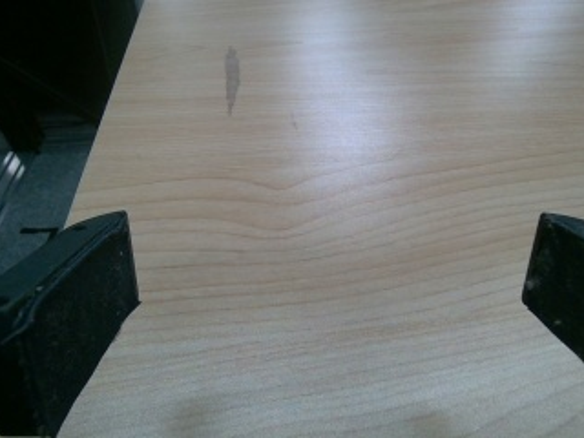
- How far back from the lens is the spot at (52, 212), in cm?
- I'd say 134.9 centimeters.
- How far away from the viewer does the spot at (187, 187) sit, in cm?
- I'd say 22.8 centimeters.
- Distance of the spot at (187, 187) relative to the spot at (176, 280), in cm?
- They're about 6.5 centimeters apart.
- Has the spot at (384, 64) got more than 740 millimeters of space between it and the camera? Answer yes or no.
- no
